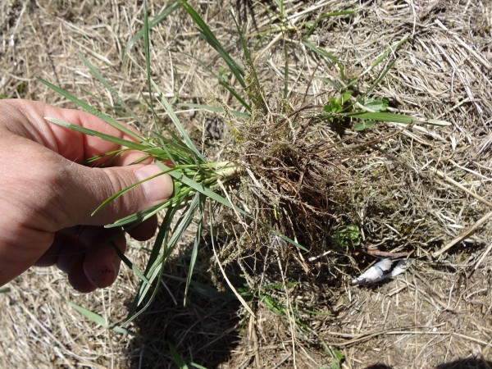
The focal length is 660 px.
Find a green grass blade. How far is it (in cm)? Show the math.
Location: (162, 256)
Edge pixels: (126, 323), (197, 193)
Size in the image = sqrt((197 - 126)^2 + (323 - 193)^2) = 148 px
Real size ≈ 6.5 cm
Depth = focal length * real size / size in the image = 660 * 6.5 / 148 = 29.0 cm
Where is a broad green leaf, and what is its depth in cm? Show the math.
Location: (107, 137)
Edge pixels: (44, 118), (161, 152)
Size in the image = sqrt((161 - 44)^2 + (152 - 118)^2) = 122 px
Real size ≈ 5.2 cm
Depth = focal length * real size / size in the image = 660 * 5.2 / 122 = 28.1 cm
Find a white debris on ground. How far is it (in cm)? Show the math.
Location: (382, 271)
Edge pixels: (352, 283), (411, 260)
Size in the image = sqrt((411 - 352)^2 + (283 - 260)^2) = 63 px
Real size ≈ 3.2 cm
Depth = focal length * real size / size in the image = 660 * 3.2 / 63 = 33.5 cm
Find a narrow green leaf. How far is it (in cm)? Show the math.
Location: (93, 111)
Edge pixels: (38, 77), (144, 140)
Size in the image = sqrt((144 - 38)^2 + (140 - 77)^2) = 123 px
Real size ≈ 5.4 cm
Depth = focal length * real size / size in the image = 660 * 5.4 / 123 = 29.0 cm
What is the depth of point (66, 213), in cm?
26.9
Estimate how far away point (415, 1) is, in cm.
32.8
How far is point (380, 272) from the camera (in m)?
0.332
